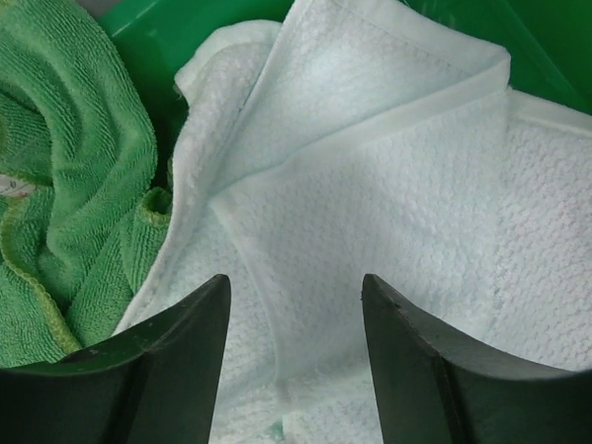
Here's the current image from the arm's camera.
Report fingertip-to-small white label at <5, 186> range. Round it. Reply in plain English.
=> Straight-line range from the fingertips to the small white label at <5, 186>: 12 cm.
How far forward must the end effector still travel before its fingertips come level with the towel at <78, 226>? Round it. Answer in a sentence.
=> Counting only the direction the gripper points, the towel at <78, 226> is ahead of the jaw tips by 2 cm.
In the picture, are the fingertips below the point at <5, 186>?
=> Yes.
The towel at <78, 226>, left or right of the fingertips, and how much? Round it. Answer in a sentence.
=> Measured sideways from the fingers, the position of the towel at <78, 226> is 9 cm to the left.
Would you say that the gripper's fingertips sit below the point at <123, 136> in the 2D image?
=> Yes.
